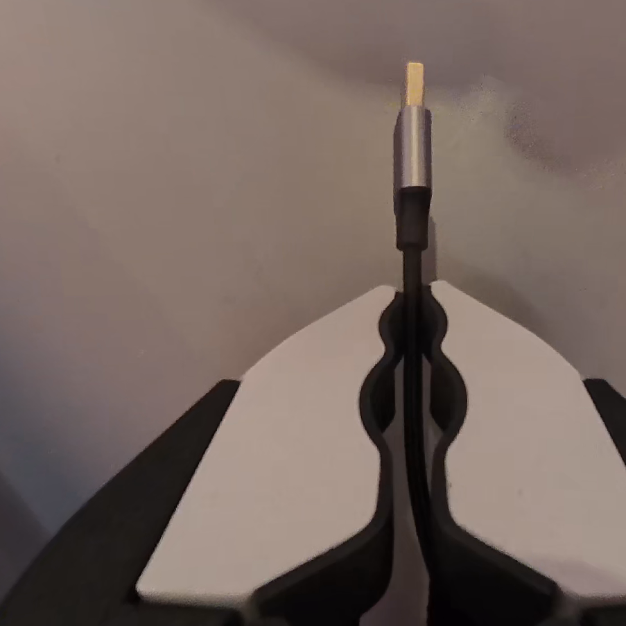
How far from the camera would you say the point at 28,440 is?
18.8 centimetres

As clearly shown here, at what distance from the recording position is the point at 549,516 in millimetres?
66

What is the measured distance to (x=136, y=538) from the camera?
0.241 ft

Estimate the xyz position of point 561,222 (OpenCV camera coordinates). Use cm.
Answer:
(7.5, -2.7, 15.6)

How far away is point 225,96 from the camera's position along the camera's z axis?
0.19 meters

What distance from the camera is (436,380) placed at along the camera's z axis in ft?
0.33

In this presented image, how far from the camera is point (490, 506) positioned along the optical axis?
0.07 meters

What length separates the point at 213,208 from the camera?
18.3cm

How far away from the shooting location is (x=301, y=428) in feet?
0.28

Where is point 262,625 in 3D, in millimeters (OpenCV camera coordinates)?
(-4, 33, 60)

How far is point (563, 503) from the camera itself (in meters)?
0.07
